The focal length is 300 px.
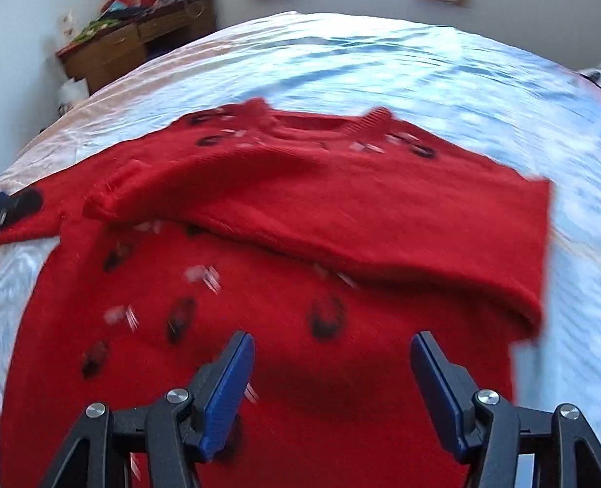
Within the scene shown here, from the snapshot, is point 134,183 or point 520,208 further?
point 134,183

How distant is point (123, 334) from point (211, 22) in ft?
8.632

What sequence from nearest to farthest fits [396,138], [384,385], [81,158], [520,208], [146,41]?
[384,385]
[520,208]
[396,138]
[81,158]
[146,41]

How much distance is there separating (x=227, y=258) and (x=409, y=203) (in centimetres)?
12.9

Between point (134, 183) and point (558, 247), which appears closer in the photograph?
point (558, 247)

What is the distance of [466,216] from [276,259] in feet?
0.432

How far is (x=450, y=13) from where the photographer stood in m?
1.322

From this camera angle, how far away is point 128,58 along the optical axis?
1.387 meters

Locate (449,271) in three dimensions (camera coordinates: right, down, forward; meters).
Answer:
(0.079, 0.014, 0.146)

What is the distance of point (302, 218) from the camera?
187 millimetres

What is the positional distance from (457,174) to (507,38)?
2.009 m

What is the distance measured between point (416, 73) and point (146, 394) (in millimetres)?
528

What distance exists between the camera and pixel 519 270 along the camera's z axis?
0.146 metres

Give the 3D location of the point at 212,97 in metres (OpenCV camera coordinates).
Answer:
(-0.133, -0.215, 0.394)

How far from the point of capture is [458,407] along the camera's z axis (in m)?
0.063

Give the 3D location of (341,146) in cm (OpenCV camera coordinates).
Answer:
(3.6, -8.9, 26.3)

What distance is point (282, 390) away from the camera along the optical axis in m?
0.130

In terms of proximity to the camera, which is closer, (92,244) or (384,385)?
(384,385)

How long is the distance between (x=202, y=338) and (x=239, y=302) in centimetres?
2.9

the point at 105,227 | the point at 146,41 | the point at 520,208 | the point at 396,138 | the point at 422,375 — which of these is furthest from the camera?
the point at 146,41

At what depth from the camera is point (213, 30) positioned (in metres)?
1.964

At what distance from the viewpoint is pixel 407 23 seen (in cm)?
89.9

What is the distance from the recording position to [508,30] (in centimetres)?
119.5
